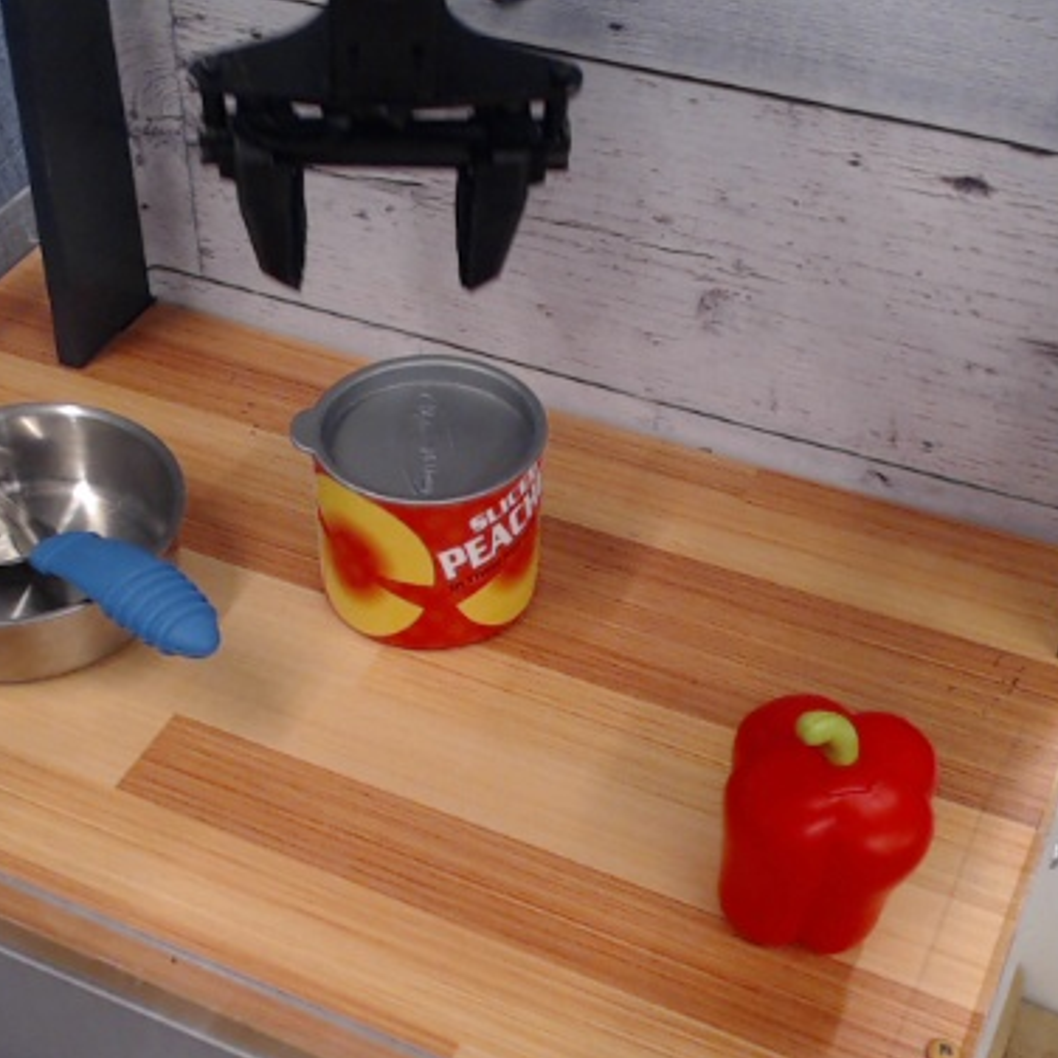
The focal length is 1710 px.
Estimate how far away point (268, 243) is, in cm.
48.4
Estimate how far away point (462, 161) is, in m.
0.47
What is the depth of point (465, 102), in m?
0.45
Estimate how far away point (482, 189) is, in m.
0.47
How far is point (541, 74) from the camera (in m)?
0.45
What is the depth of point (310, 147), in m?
0.47
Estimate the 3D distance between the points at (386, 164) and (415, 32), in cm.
5.0
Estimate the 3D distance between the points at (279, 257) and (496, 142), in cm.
7.2
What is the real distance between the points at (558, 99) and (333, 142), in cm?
6.2
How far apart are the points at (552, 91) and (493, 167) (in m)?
0.03
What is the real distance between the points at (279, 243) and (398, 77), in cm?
6.6
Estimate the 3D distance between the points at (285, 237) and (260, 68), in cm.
4.8
